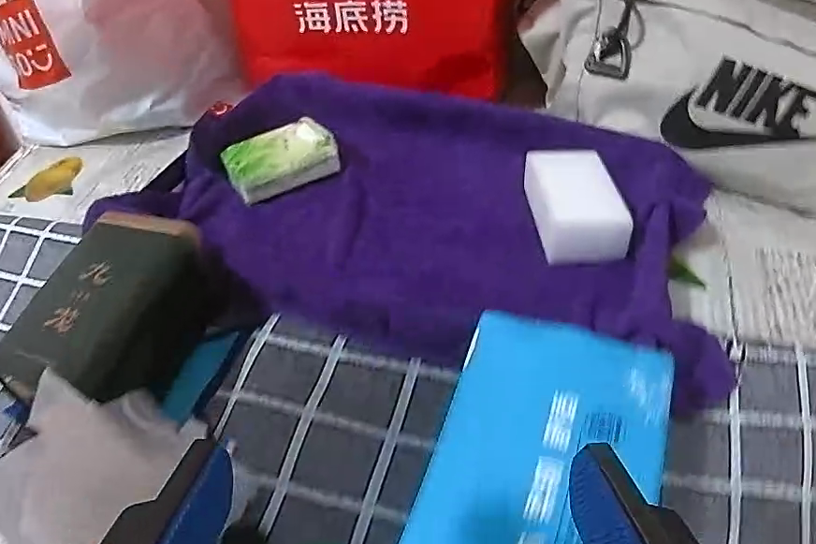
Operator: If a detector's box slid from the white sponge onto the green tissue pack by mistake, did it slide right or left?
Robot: left
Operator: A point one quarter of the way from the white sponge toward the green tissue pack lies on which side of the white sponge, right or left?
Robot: left
